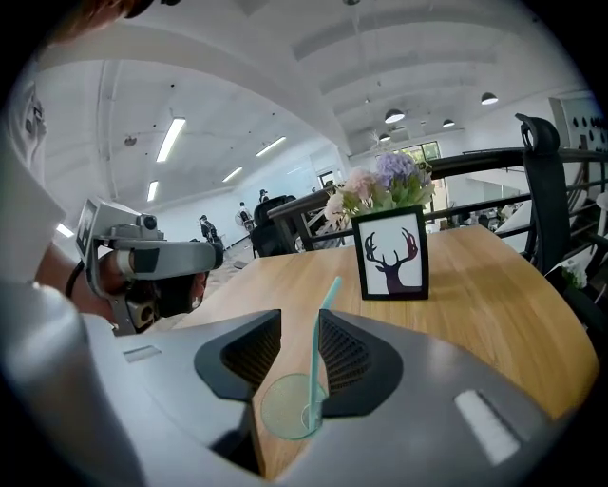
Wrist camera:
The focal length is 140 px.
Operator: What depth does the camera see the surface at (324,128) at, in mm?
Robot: 2659 mm
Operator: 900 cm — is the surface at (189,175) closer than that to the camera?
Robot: yes
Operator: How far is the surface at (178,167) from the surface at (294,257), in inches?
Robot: 220.8 in
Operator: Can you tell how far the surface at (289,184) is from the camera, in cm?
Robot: 531.7 cm
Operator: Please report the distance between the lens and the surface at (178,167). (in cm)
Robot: 356.2 cm
